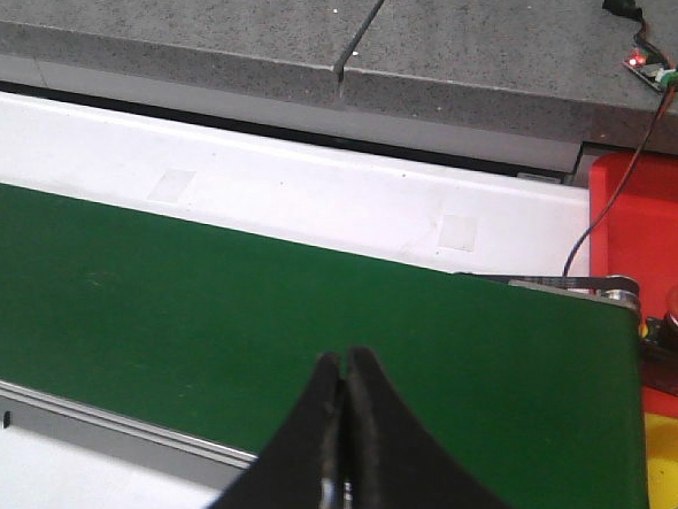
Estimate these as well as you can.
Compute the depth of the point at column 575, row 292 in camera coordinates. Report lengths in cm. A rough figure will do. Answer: 36
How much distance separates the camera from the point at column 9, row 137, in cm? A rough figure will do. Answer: 61
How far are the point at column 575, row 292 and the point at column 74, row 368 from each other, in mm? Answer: 307
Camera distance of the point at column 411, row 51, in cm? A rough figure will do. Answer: 52
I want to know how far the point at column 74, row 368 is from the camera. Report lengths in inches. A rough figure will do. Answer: 13
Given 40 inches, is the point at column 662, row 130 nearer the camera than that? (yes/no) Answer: yes
